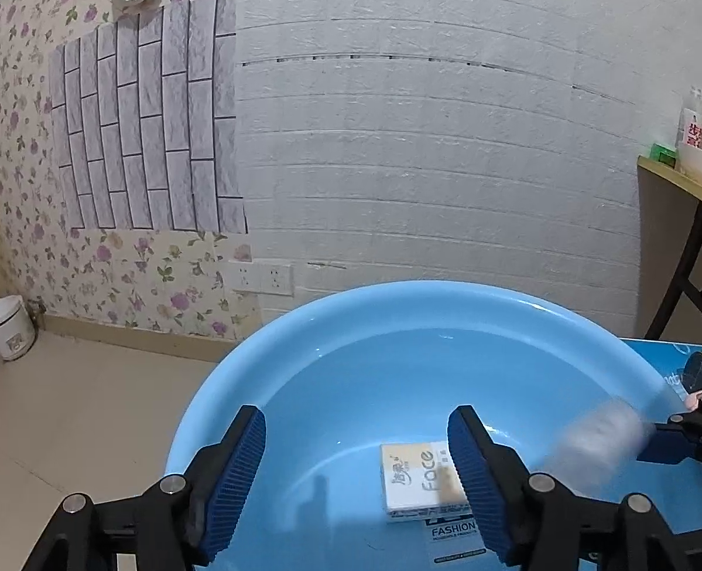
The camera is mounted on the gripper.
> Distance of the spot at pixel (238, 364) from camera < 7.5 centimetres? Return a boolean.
false
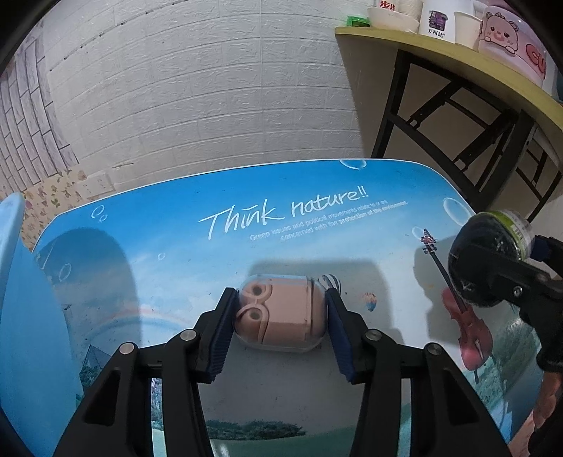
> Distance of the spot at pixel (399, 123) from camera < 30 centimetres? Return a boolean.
false
